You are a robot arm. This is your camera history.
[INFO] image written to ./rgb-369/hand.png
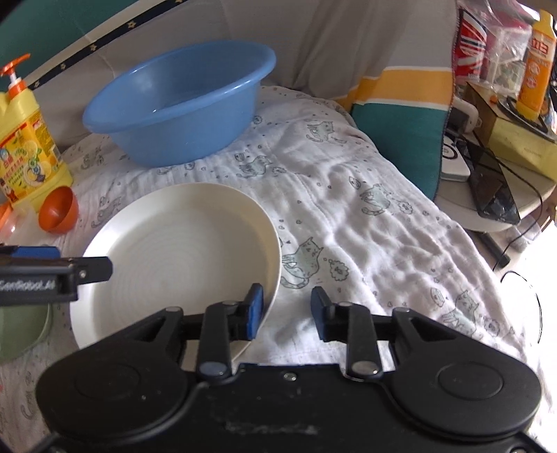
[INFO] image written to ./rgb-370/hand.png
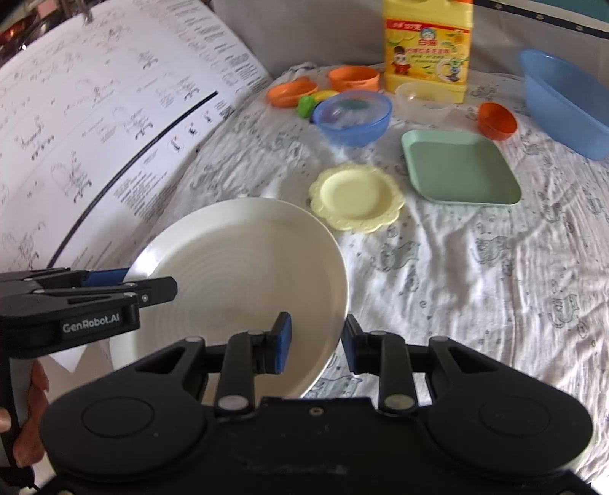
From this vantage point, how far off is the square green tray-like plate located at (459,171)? approx. 30.7 cm
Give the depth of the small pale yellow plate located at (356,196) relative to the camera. approx. 29.7 cm
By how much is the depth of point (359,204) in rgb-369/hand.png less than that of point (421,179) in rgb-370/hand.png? 8.0 cm
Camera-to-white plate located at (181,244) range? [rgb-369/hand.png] approx. 19.0 cm
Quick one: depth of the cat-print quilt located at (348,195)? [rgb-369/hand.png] approx. 23.3 cm
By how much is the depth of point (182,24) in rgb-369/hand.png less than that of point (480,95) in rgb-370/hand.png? 9.6 cm
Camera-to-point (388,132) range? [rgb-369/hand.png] approx. 33.9 cm
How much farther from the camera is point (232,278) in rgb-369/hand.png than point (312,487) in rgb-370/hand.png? 13.5 cm
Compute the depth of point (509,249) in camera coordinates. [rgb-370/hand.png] approx. 23.7 cm
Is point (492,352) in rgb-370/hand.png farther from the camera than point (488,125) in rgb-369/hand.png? no
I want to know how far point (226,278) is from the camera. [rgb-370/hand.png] approx. 19.0 cm
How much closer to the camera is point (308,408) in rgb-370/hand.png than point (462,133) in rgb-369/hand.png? 31.8 cm
